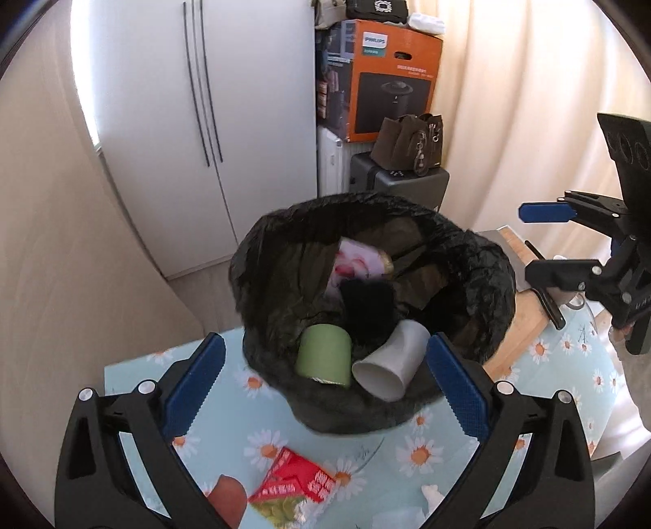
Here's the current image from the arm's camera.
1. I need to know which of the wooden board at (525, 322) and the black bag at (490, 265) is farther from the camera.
wooden board
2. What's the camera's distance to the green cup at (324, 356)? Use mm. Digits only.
284
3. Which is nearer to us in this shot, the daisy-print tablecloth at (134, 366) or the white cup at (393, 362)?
white cup
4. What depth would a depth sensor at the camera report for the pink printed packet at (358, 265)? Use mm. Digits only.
327
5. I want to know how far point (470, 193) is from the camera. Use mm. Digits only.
928
